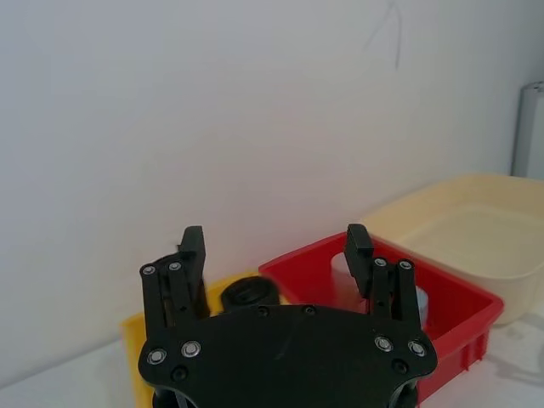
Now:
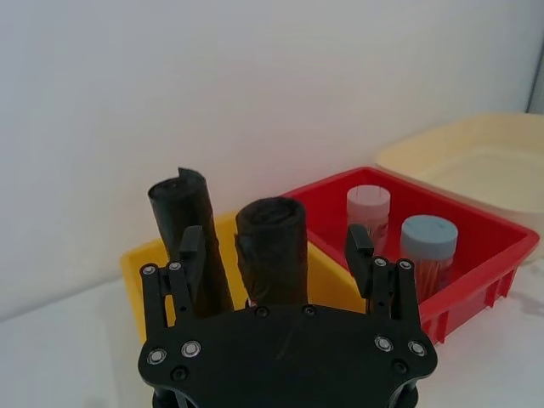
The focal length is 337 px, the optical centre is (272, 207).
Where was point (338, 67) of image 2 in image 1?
[321, 143]
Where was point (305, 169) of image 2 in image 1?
[295, 234]
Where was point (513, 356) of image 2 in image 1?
out of view
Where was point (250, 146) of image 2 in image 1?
[242, 216]
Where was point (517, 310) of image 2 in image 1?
[491, 374]
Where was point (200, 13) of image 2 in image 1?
[196, 107]
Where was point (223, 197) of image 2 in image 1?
[217, 263]
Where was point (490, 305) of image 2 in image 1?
[467, 369]
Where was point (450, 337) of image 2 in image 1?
[428, 400]
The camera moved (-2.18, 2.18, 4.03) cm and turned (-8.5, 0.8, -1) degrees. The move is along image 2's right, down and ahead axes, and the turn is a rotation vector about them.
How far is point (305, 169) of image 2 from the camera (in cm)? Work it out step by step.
In image 1: (295, 234)
Lens distortion: small
Without the rotation = (295, 234) rotated by (8.5, -0.8, 1) degrees = (290, 184)
Disparity in x = 290 - 305 = -15 px
Pixels from centre = 290 - 272 = 18 px
Depth = (focal length × move right - pixels from centre × move ahead) / disparity = (337 × (-2.18) - 18 × 4.03) / (-15) = (-734.66 - 72.54) / (-15) = -807.2 / (-15) = 53.8 cm
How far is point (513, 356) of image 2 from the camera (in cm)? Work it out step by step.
In image 1: out of view, so can't triangulate
Estimated depth ≈ 28.6 cm
